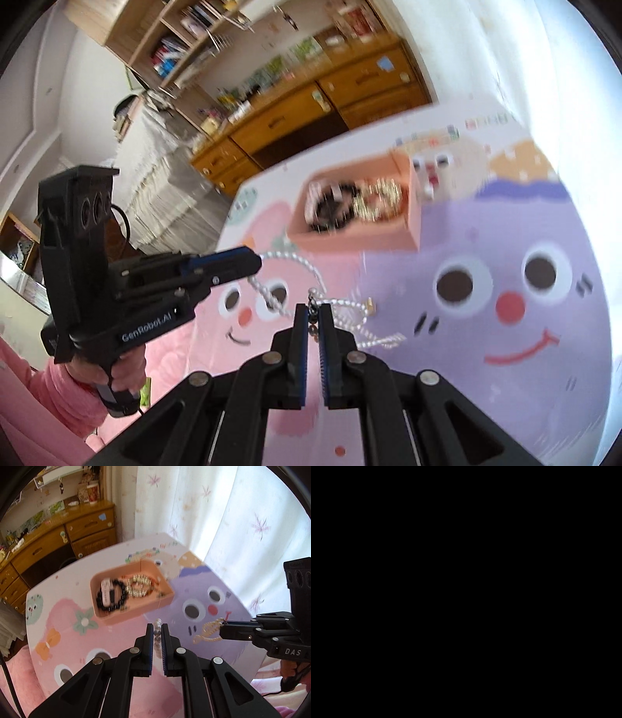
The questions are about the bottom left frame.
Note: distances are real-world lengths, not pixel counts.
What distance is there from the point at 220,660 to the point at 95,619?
0.888ft

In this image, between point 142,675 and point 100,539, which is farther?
point 100,539

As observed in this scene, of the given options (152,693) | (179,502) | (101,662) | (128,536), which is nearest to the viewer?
(101,662)

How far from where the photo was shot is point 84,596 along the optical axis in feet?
0.946

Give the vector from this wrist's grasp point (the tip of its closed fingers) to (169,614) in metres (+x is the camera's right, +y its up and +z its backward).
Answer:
(0.035, -0.007, -0.158)

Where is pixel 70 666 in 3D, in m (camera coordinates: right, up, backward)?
(-0.194, -0.159, -0.191)

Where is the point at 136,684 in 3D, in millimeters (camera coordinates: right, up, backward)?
(-39, -178, -197)

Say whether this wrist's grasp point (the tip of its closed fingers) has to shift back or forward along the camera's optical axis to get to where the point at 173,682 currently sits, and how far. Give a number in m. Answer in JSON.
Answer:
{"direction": "forward", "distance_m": 0.074}

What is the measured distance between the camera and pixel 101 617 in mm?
254

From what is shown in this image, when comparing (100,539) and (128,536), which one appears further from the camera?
(100,539)

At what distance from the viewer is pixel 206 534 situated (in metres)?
0.331

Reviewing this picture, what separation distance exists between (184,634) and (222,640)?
0.367 ft

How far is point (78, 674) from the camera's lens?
4.9 centimetres

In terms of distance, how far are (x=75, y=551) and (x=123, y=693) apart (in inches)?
35.76

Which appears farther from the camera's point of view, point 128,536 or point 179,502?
point 128,536

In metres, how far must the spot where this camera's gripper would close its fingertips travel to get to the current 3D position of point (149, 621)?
0.146

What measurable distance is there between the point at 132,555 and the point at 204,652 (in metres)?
0.366

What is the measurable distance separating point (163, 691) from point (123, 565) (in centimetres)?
31.3

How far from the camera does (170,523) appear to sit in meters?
0.441

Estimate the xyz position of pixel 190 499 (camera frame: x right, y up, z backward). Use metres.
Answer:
(0.116, 0.322, -0.282)

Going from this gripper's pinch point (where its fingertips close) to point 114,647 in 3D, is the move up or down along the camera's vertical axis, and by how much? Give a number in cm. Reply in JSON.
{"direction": "down", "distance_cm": 7.4}

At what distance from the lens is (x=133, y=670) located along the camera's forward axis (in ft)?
0.213

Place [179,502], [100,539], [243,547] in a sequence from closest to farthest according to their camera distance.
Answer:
1. [243,547]
2. [179,502]
3. [100,539]

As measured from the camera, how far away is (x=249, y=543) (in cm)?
22.0

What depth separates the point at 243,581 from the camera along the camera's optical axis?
0.996ft

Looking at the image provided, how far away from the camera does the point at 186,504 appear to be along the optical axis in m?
0.307

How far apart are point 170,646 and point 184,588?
0.270 m
